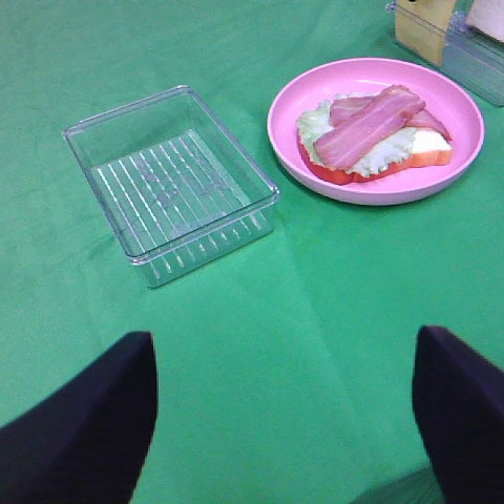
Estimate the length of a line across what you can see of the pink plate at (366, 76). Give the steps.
Actual size: about 20.7 cm
Edges: (268, 131), (483, 131)
Size in pixels = 483 - 268 = 215 px
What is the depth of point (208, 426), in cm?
35.6
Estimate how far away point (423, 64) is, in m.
0.626
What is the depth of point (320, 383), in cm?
37.2
